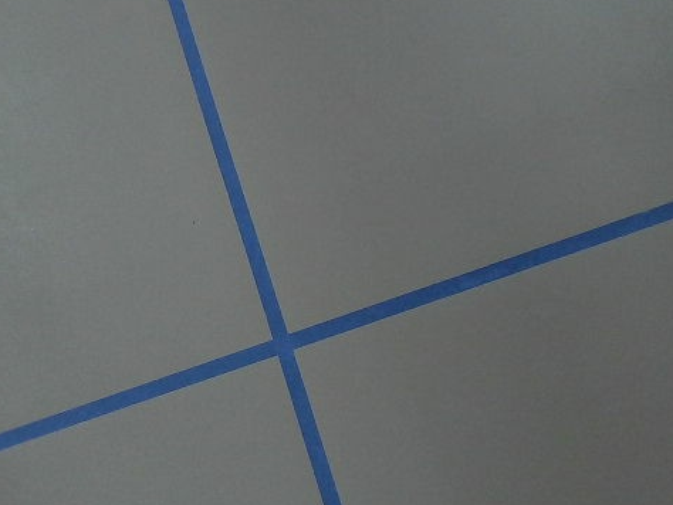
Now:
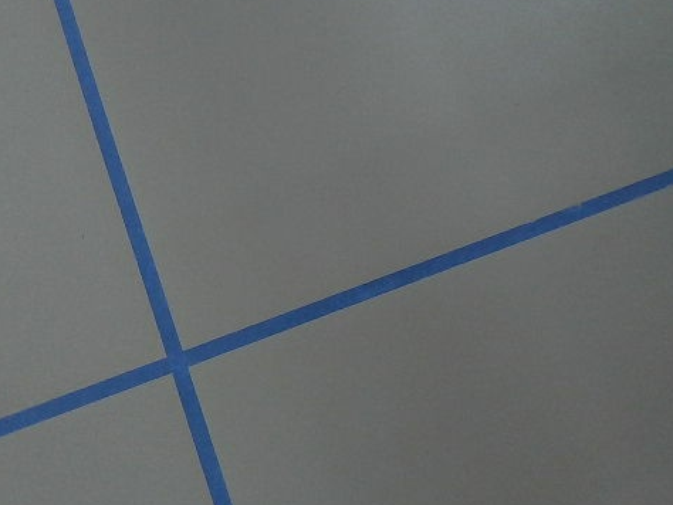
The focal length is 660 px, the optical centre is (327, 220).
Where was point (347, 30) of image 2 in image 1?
[451, 18]
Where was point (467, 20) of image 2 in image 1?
[577, 4]
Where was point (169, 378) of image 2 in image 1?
[275, 360]
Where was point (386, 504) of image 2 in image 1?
[491, 494]
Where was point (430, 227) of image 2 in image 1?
[538, 216]
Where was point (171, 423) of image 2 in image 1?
[276, 404]
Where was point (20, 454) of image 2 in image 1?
[135, 428]
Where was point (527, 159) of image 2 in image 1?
[641, 146]
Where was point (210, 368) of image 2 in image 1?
[315, 351]
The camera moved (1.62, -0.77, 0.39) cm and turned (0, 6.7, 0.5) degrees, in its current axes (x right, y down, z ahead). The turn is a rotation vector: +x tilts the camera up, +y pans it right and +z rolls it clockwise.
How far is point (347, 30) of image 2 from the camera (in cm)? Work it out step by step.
Match in image 1: (451, 18)
Lens distortion: small
Corrected for the turn = (451, 18) rotated by (0, -6.7, -0.5) degrees = (371, 20)
Parallax in x = 371 − 347 = 24 px
Pixels from centre = 371 − 327 = 44 px
Depth = (focal length × move right − pixels from centre × move ahead) ÷ parallax = (660 × 1.62 − 44 × 0.39) ÷ 24 = (1069.2 − 17.16) ÷ 24 = 1052.04 ÷ 24 = 43.8 cm
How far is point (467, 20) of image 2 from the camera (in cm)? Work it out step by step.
Match in image 1: (577, 4)
Lens distortion: small
Corrected for the turn = (577, 4) rotated by (0, -6.7, -0.5) degrees = (490, 10)
Parallax in x = 490 − 467 = 23 px
Pixels from centre = 490 − 327 = 163 px
Depth = (focal length × move right − pixels from centre × move ahead) ÷ parallax = (660 × 1.62 − 163 × 0.39) ÷ 23 = (1069.2 − 63.57) ÷ 23 = 1005.63 ÷ 23 = 43.7 cm
